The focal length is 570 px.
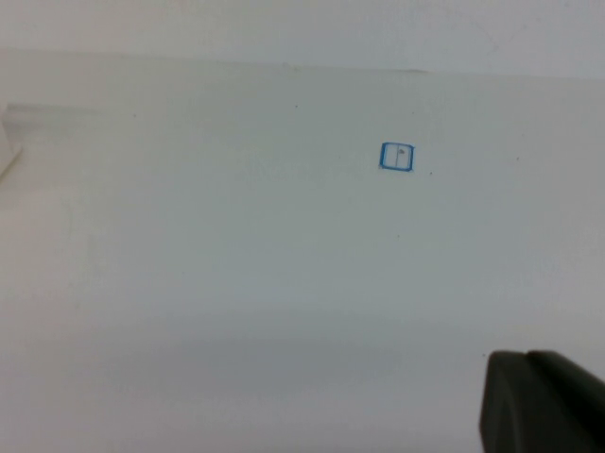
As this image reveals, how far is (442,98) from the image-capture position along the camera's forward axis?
1.796 feet

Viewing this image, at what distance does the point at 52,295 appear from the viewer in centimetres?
35.4

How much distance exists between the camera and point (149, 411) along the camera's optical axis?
302 millimetres

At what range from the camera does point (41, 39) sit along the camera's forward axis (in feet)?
1.886

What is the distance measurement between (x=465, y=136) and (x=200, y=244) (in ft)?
0.849

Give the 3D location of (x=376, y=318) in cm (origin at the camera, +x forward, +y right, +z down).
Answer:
(35.3, 5.0, 5.3)

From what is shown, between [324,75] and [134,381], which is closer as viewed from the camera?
[134,381]

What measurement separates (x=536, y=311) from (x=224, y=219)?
8.55 inches

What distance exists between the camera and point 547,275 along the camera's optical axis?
1.271ft

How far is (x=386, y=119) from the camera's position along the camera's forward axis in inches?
20.38

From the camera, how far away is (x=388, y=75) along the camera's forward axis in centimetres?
57.5

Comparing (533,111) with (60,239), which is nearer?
(60,239)

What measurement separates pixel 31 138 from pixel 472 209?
13.98 inches

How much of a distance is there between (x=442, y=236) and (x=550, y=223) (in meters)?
0.086

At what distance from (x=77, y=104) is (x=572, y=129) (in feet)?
1.450

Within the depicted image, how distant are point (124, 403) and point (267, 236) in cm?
14.8

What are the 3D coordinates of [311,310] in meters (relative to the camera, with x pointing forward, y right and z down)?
(0.355, 0.010, 0.048)

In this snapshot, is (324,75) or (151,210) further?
(324,75)

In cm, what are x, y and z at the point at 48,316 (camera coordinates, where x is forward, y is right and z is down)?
(34.3, -14.7, 5.0)

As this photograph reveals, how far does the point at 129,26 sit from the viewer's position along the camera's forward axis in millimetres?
564

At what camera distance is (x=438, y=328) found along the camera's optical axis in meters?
0.350
